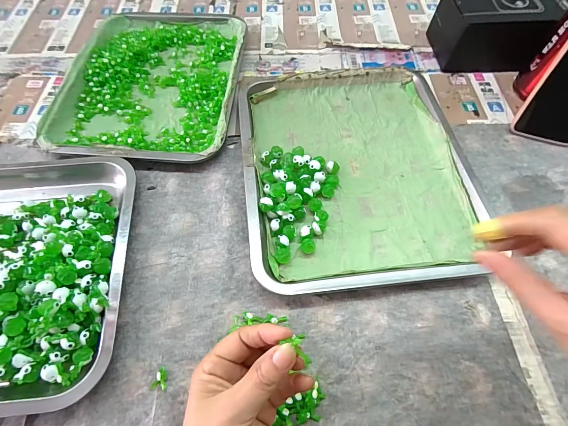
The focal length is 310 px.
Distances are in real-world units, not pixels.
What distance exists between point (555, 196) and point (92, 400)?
526mm

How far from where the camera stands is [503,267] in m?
0.19

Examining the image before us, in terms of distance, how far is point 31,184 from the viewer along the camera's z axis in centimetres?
37.0

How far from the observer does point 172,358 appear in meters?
0.28

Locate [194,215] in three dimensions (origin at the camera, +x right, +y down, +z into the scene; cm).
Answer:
(-10.3, 0.3, 35.1)

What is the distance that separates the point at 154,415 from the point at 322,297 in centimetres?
18.0

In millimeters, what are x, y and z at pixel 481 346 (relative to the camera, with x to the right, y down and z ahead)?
(182, 124, 290)

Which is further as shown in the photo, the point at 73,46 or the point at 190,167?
the point at 73,46

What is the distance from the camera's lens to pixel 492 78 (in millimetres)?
478

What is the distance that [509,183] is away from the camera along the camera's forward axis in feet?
1.25

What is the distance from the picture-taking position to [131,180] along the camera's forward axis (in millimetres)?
352

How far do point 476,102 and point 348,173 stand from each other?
0.23m

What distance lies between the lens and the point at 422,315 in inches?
11.95

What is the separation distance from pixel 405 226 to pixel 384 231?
2.4 centimetres

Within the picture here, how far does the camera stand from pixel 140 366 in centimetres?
27.4

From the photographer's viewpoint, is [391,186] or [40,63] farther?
[40,63]

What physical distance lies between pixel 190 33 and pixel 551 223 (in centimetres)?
53.1

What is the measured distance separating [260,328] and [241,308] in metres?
0.10

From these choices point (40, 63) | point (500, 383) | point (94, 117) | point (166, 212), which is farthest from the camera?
point (40, 63)

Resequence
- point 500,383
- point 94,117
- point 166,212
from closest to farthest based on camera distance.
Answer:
point 500,383
point 166,212
point 94,117

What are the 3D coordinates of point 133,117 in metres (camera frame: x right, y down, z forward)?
(-0.207, -0.132, 0.419)

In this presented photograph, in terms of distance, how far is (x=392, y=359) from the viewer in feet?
0.93

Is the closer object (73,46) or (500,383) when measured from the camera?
(500,383)
